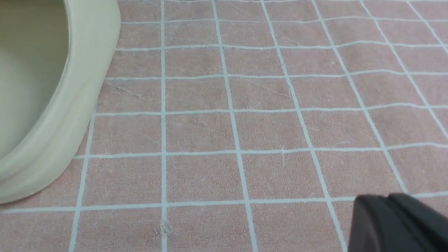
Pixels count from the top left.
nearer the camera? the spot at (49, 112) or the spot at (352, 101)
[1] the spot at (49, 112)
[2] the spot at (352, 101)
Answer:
[1] the spot at (49, 112)
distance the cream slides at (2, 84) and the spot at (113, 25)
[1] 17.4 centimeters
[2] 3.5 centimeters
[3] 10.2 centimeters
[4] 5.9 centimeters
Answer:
[3] 10.2 centimeters
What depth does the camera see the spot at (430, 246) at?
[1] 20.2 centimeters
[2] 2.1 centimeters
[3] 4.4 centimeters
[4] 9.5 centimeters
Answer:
[4] 9.5 centimeters
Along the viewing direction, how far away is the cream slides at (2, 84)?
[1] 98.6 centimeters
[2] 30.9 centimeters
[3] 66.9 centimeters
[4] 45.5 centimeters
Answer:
[2] 30.9 centimeters
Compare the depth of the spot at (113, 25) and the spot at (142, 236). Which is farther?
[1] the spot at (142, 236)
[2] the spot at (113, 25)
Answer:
[2] the spot at (113, 25)
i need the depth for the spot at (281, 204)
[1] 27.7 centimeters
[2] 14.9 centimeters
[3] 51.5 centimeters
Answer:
[1] 27.7 centimeters
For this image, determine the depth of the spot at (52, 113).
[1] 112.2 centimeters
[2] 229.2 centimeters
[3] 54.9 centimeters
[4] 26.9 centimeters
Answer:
[4] 26.9 centimeters
